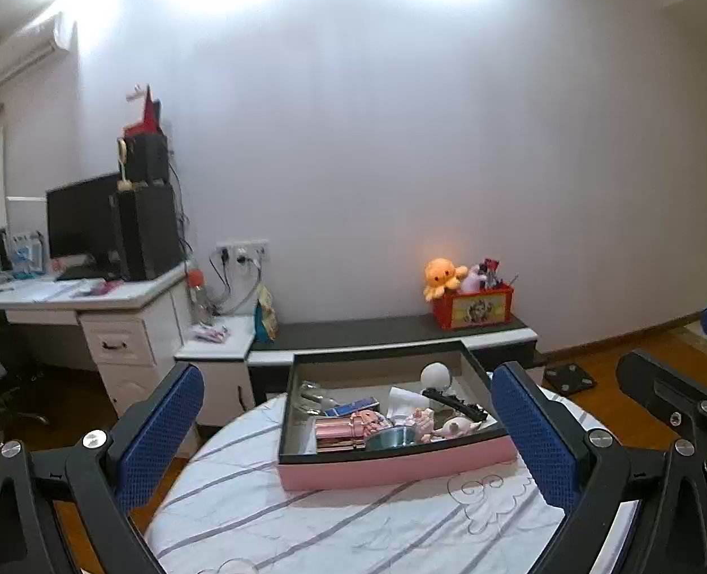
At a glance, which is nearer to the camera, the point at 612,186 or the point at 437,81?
the point at 437,81

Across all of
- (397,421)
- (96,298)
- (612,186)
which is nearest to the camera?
(397,421)

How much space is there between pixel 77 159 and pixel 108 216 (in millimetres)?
494

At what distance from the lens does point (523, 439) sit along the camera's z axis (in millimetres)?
90

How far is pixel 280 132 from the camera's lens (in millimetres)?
1354

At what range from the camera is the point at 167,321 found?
118.3 centimetres

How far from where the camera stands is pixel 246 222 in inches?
57.14

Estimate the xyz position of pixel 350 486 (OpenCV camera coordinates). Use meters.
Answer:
(-0.002, 0.222, 0.343)

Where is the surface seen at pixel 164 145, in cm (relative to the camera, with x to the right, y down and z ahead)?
(-79.3, -58.3, 121.4)

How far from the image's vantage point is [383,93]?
4.374 ft

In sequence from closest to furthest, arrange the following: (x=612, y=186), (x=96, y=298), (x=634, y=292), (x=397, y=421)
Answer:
(x=397, y=421), (x=96, y=298), (x=612, y=186), (x=634, y=292)

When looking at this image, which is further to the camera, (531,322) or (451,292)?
(531,322)

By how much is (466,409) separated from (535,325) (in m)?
1.53

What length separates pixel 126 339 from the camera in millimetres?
1009

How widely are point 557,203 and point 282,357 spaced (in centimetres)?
148.3

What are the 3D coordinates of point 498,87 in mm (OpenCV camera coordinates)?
(696, -925, 1343)

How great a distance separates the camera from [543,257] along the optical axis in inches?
62.31

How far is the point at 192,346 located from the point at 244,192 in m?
0.69

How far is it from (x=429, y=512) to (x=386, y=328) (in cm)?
119.8

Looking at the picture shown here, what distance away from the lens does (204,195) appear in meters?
1.41

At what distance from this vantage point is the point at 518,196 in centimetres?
148.9

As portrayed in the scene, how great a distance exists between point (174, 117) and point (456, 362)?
1.52m

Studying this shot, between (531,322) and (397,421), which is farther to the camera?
(531,322)
